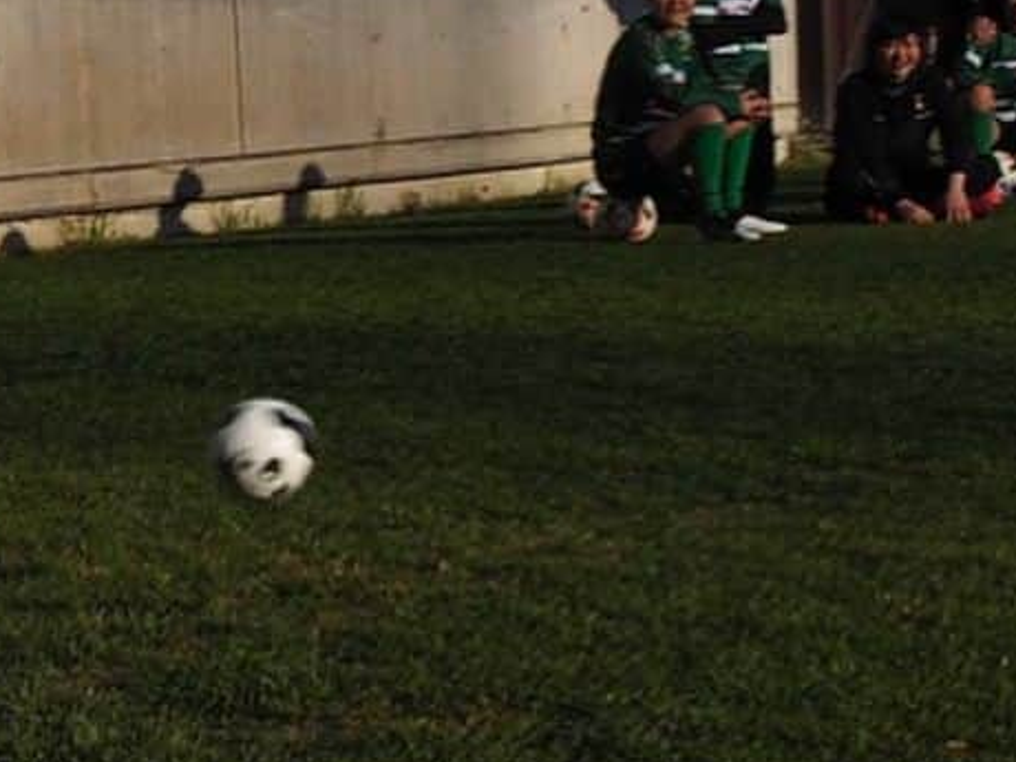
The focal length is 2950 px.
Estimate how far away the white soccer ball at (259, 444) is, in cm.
612.1
